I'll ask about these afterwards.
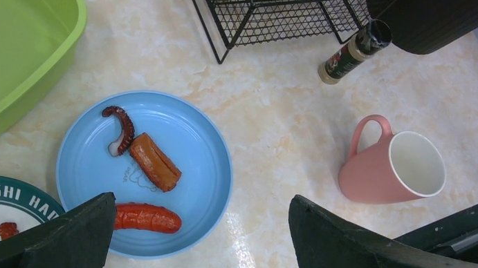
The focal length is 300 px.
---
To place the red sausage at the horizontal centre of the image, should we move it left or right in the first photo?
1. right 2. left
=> 1
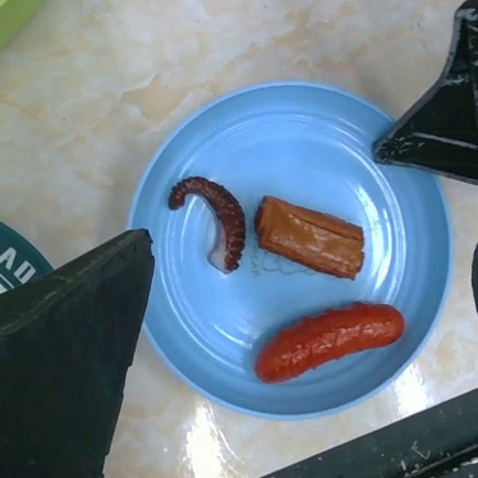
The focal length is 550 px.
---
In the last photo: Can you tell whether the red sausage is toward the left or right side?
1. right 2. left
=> 1
